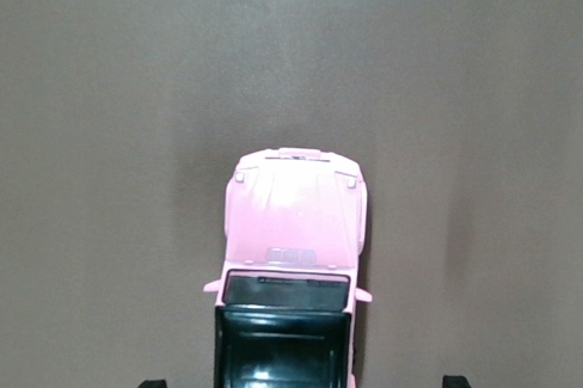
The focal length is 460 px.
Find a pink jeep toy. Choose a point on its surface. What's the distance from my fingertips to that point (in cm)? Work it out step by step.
Where the fingertips would meet: pixel (307, 387), depth ≈ 16.4 cm
Pink jeep toy: pixel (287, 290), depth ≈ 15.2 cm
Ahead = object depth - fingertip depth = 15.2 - 16.4 = -1.2 cm
Right of the fingertips ≈ -0.6 cm
Down from the fingertips ≈ -3.7 cm
Total distance = √(ahead² + right² + down²) = √((-1.2)² + (-0.6)² + (-3.7)²) = 3.9 cm
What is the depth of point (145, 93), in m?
0.186
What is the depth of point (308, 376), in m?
0.145
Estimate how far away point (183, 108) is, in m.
0.187
